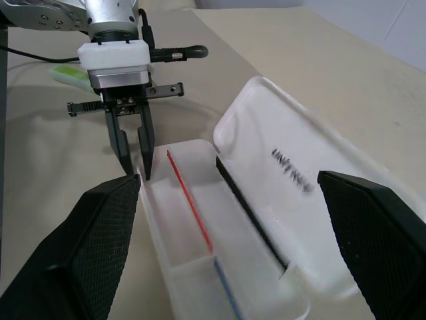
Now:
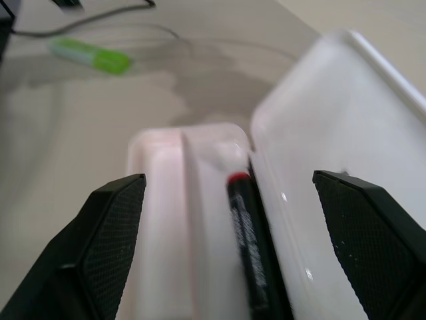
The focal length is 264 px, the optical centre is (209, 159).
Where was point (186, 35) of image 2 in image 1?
[165, 73]
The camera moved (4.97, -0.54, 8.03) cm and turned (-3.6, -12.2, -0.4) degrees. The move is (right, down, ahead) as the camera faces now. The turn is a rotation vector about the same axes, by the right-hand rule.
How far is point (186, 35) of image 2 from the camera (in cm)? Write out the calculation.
Same point in image 1: (165, 73)
Lens distortion: small
Without the rotation = (165, 73) rotated by (3.6, 12.2, 0.4) degrees = (222, 55)
Parallax in x = 222 - 186 = 36 px
Pixels from centre = 222 - 209 = 13 px
Depth = (focal length * move right - pixels from centre * move ahead) / parallax = (264 * 4.97 - 13 * 8.03) / 36 = (1312.08 - 104.39) / 36 = 1207.69 / 36 = 33.5 cm
